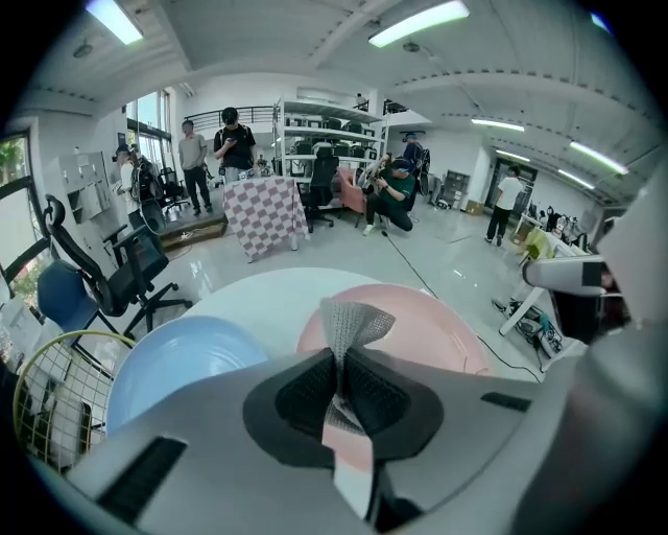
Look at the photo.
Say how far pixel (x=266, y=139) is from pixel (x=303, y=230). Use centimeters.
692.2 cm

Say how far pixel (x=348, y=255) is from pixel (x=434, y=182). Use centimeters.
461.5 cm

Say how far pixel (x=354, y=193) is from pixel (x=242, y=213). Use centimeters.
156.3 cm

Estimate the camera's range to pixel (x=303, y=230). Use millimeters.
1538 mm

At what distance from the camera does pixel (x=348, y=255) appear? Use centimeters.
169.7 cm

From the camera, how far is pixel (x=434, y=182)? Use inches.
161.8 in

